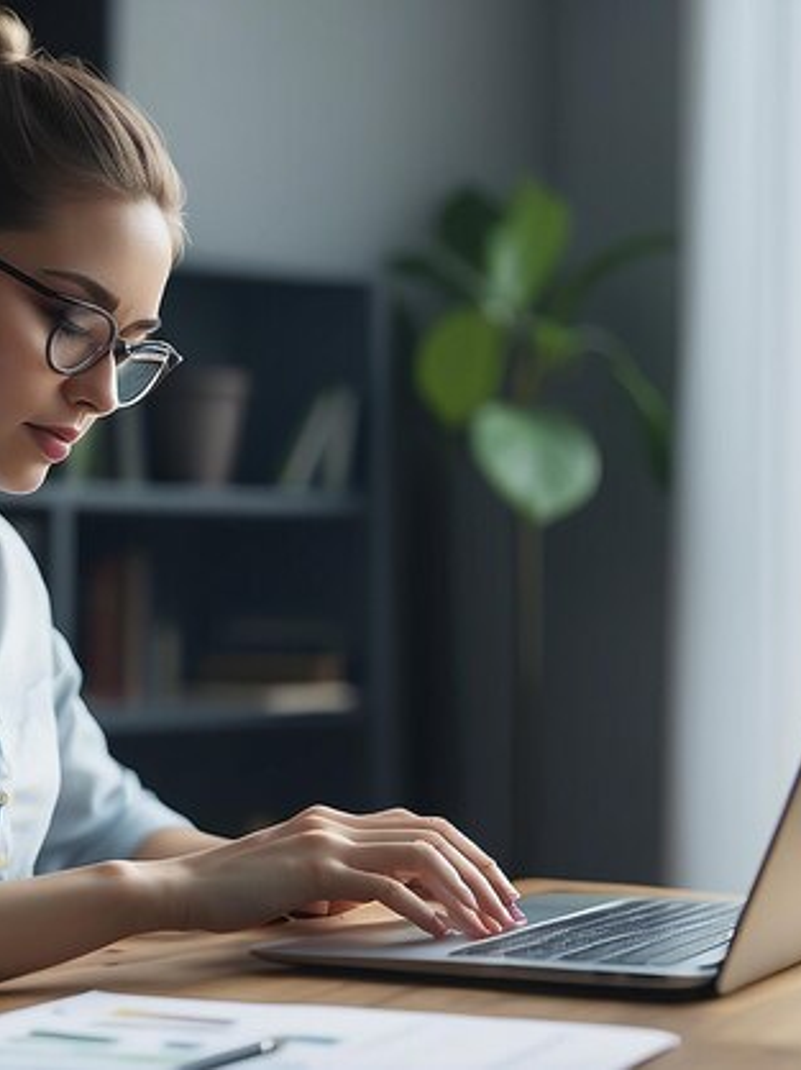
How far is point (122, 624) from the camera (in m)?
3.21
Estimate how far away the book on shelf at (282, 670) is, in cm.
336.7
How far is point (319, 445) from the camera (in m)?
3.41
